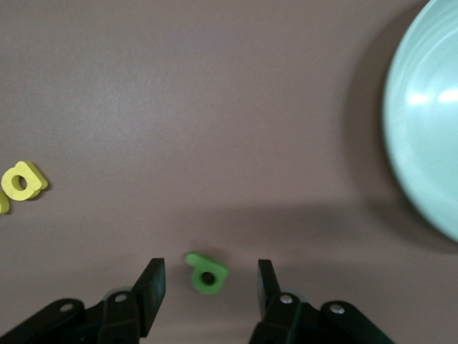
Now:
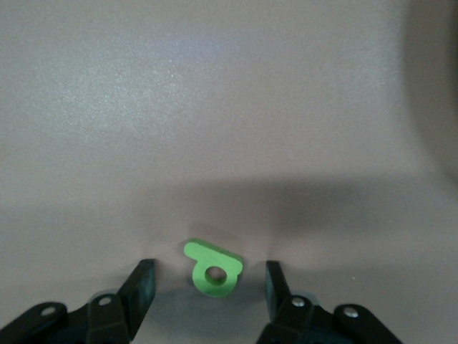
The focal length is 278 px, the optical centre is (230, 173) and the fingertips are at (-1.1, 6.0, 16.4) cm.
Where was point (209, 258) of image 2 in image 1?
[204, 266]
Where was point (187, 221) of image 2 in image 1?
[188, 238]
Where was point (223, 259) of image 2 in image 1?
[214, 267]
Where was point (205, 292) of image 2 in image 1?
[200, 290]
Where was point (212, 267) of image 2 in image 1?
[206, 272]
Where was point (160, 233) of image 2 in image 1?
[168, 245]
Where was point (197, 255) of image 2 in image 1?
[195, 263]
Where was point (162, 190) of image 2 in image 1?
[169, 214]
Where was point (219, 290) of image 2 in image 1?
[211, 289]
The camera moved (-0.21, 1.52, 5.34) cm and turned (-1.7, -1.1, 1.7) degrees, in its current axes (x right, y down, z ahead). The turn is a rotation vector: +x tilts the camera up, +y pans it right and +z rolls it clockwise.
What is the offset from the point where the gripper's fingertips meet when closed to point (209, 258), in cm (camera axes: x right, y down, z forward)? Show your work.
In image 1: (204, 266)
Lens distortion: small
Corrected for the turn = (204, 266) rotated by (1.7, 1.1, -1.7) degrees = (212, 257)
Shift in x = 212 - 209 = 3 px, too small to triangulate
Depth by eye: about 14.6 cm
Right of the camera = (x - centre x) * depth / focal length = (209 - 230) * 14.6 / 278 = -1.1 cm
Down from the camera = (y - centre y) * depth / focal length = (258 - 173) * 14.6 / 278 = 4.5 cm
From the fingertips = (right, down, depth) - fingertips = (-1.1, 4.5, 14.6) - (-1.1, 6.0, 16.4) = (0.0, -1.5, -1.8) cm
Would closing now pinch that exact spot? maybe
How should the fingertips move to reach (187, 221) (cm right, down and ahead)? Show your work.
In image 1: (188, 238)
Lens distortion: small
Corrected for the turn = (188, 238) rotated by (1.7, 1.1, -1.7) degrees = (196, 230)
Shift in x = 196 - 187 = 9 px, too small to triangulate
Depth by eye: about 15.1 cm
Right of the camera = (x - centre x) * depth / focal length = (187 - 230) * 15.1 / 278 = -2.3 cm
Down from the camera = (y - centre y) * depth / focal length = (221 - 173) * 15.1 / 278 = 2.6 cm
From the fingertips = (right, down, depth) - fingertips = (-2.3, 2.6, 15.1) - (-1.1, 6.0, 16.4) = (-1.2, -3.4, -1.3) cm
Would closing now pinch that exact spot? no
